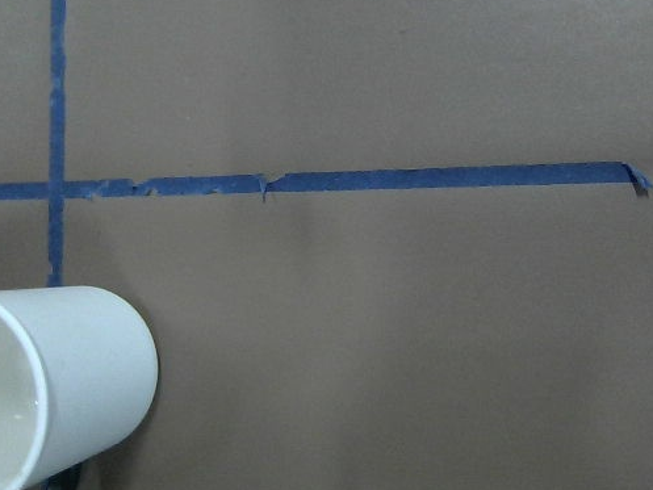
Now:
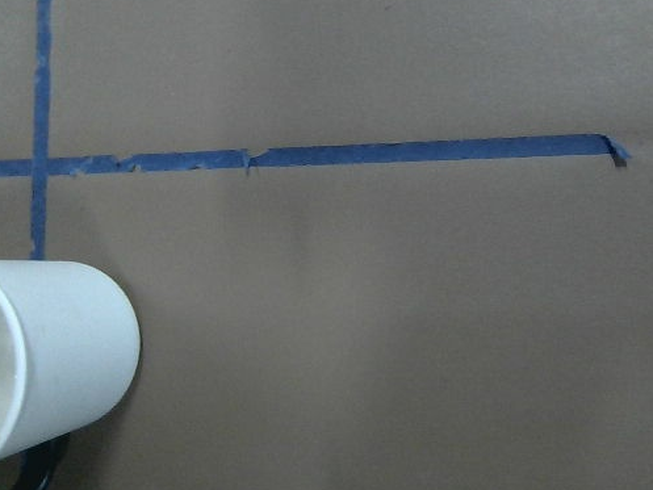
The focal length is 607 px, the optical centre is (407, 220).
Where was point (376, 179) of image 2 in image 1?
[393, 205]
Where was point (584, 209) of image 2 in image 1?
[603, 238]
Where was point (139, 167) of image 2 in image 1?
[155, 191]
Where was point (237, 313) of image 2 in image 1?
[254, 338]
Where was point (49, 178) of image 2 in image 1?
[65, 201]
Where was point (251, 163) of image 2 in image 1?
[268, 188]
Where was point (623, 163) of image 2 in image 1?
[644, 192]
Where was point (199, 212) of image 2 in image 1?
[215, 236]
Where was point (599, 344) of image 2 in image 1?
[619, 374]
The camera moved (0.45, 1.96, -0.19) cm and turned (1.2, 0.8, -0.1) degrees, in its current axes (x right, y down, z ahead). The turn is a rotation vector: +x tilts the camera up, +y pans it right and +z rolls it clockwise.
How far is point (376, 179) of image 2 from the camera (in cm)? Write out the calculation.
Same point in image 1: (393, 205)
Lens distortion: small
With the camera's turn undone = (393, 205) rotated by (-1.2, -0.8, 0.1) degrees = (385, 218)
Parallax in y = 218 - 179 = 39 px
Pixels from centre = 218 - 220 = -2 px
Depth = (focal length × move down - pixels from centre × move ahead) / parallax = (607 × 1.96 - (-2) × (-0.19)) / 39 = (1189.72 - 0.38) / 39 = 1189.34 / 39 = 30.5 cm
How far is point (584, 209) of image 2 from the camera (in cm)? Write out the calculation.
Same point in image 1: (603, 238)
Lens distortion: small
With the camera's turn undone = (603, 238) rotated by (-1.2, -0.8, 0.1) degrees = (594, 251)
Parallax in y = 251 - 209 = 42 px
Pixels from centre = 251 - 220 = 31 px
Depth = (focal length × move down - pixels from centre × move ahead) / parallax = (607 × 1.96 - 31 × (-0.19)) / 42 = (1189.72 - (-5.89)) / 42 = 1195.61 / 42 = 28.5 cm
